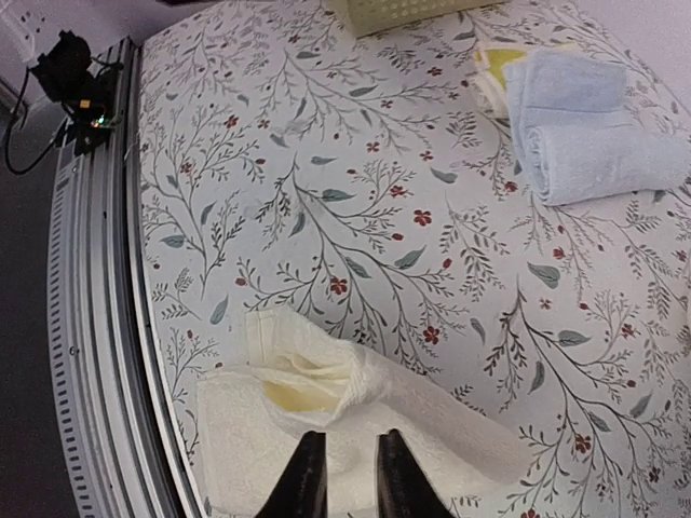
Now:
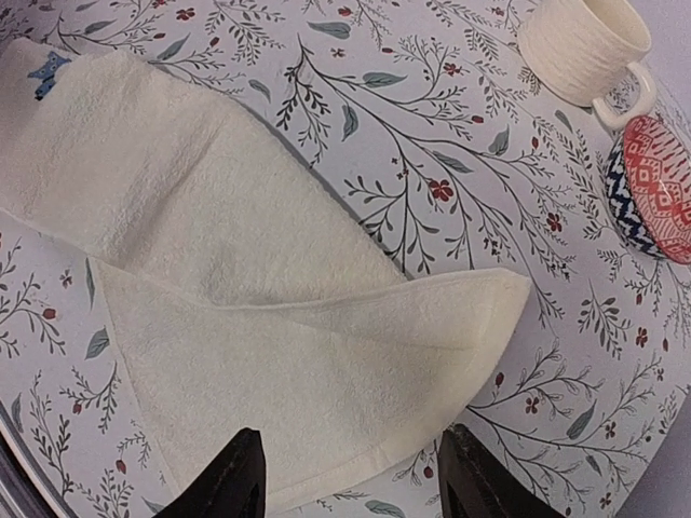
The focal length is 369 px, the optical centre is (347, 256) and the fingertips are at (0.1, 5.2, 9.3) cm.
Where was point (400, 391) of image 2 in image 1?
out of view
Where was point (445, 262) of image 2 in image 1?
[564, 497]
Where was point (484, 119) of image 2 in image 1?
[636, 383]
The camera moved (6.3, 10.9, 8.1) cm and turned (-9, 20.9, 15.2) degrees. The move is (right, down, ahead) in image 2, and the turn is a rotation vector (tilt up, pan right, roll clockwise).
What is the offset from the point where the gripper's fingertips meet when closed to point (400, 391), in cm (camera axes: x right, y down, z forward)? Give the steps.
Same point in image 1: out of view, so can't triangulate
Depth by eye: about 19.7 cm
Right of the camera: about 3.0 cm
Down from the camera: about 7.6 cm
From the fingertips = (right, down, depth) - fingertips = (3.0, 7.6, 19.7) - (0.1, 5.2, 9.3) = (2.9, 2.4, 10.4) cm
Would the fingertips close on that exact spot? no
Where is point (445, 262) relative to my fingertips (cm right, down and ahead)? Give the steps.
Same point in image 1: (564, 497)
Lens distortion: too large to triangulate
Depth by eye: about 21.6 cm
Right of the camera: about 5.9 cm
Down from the camera: about 0.4 cm
From the fingertips = (right, down, depth) - fingertips = (5.9, 0.4, 21.6) - (0.1, 5.2, 9.3) = (5.8, -4.8, 12.3) cm
Would the fingertips close on that exact spot? no
